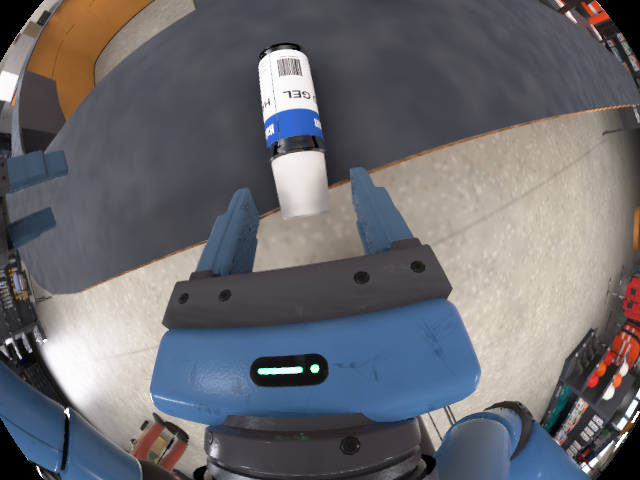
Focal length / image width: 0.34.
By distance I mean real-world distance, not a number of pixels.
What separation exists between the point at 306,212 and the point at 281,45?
0.451 feet

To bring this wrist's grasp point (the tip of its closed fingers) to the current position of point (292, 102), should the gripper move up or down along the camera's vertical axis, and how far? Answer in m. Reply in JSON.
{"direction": "up", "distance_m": 0.064}

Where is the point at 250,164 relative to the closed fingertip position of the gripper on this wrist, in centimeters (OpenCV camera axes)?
(-4.9, -3.5, 3.0)

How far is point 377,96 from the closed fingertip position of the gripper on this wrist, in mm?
121

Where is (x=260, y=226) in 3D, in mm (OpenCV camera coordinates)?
(-350, -79, 1265)

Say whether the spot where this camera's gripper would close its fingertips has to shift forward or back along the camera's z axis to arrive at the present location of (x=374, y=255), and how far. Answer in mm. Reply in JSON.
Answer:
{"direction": "back", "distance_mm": 82}

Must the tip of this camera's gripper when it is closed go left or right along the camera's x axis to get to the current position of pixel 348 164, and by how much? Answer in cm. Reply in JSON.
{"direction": "right", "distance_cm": 3.7}

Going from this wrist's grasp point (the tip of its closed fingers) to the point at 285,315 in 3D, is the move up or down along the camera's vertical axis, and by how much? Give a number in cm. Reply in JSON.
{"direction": "down", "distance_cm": 5.2}

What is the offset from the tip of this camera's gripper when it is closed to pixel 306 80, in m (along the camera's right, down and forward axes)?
(0.002, -0.088, -0.014)

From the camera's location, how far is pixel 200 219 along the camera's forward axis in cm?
18.7

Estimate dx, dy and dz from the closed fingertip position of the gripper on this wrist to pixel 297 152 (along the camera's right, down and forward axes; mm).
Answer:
(-2, -26, -12)

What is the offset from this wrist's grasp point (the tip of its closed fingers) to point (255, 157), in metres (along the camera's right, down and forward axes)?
(-0.044, -0.041, 0.029)

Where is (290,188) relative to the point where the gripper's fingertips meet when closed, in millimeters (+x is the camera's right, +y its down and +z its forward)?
(-7, -3, -6)

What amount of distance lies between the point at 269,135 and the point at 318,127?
3.5cm

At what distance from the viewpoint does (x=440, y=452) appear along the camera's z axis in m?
0.093

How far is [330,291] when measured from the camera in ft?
0.200

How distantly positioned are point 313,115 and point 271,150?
39mm

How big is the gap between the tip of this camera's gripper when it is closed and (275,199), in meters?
0.042

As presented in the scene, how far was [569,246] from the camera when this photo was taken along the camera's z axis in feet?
3.991

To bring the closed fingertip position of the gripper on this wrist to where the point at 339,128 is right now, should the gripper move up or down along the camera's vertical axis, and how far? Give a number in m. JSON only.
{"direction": "up", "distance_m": 0.065}
